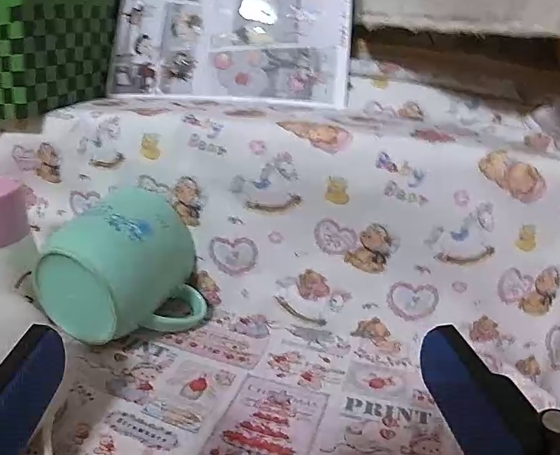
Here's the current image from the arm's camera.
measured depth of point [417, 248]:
27.6 centimetres
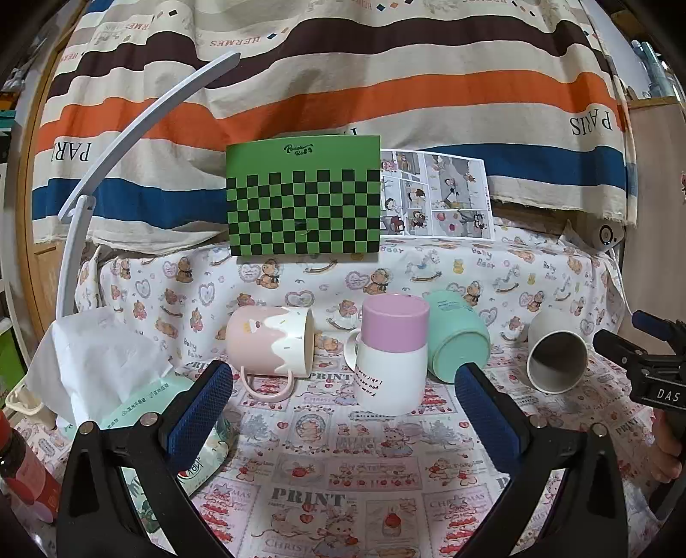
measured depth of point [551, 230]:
42.8 centimetres
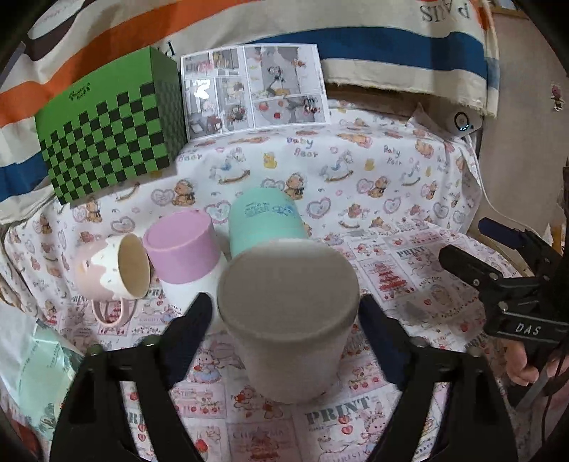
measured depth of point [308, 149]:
24.0 centimetres
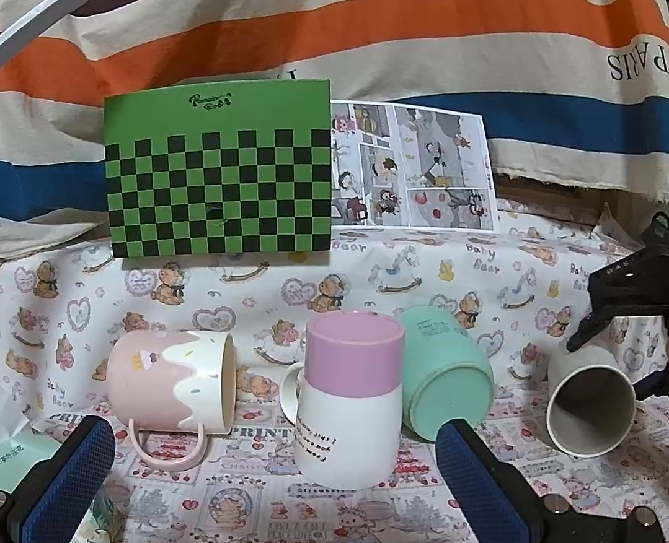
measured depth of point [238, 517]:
19.5 centimetres
